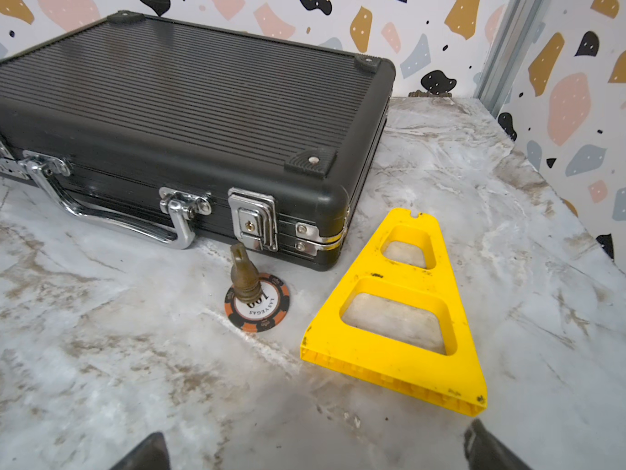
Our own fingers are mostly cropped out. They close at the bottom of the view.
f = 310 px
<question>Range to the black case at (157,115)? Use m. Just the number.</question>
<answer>0.202</answer>
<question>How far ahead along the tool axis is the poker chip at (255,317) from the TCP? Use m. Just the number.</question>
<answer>0.091</answer>
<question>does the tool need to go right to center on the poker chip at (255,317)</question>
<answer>No</answer>
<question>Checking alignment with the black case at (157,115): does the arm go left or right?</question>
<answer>left</answer>
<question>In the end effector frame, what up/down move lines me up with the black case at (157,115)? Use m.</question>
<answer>up: 0.083</answer>
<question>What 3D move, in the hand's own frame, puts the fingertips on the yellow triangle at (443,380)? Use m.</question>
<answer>right: 0.061, down: 0.026 and forward: 0.053</answer>
